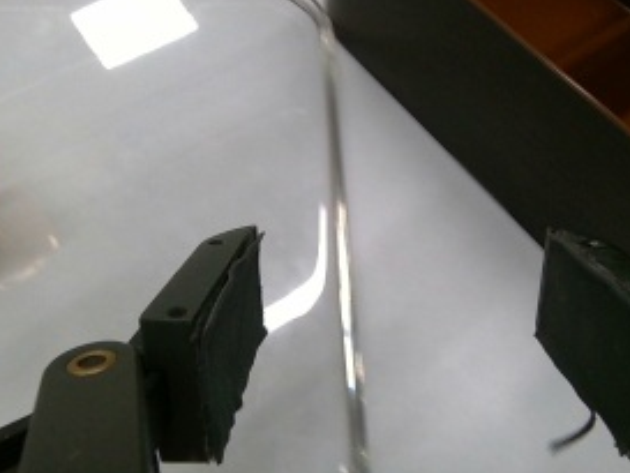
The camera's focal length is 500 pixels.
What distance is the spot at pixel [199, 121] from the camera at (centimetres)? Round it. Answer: About 20 cm.
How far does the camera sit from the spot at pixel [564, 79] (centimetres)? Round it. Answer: Looks like 13 cm.
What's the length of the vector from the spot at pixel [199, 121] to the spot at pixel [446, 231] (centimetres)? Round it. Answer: I get 11 cm.
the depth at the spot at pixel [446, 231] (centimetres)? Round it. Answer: Around 18 cm.
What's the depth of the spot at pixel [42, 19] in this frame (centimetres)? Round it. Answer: Roughly 23 cm from the viewpoint.
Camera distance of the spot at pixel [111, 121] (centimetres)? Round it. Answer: 20 cm, roughly.
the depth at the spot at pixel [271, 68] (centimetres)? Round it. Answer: Roughly 21 cm from the viewpoint.
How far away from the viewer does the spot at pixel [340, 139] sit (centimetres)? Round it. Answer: Estimated at 20 cm.
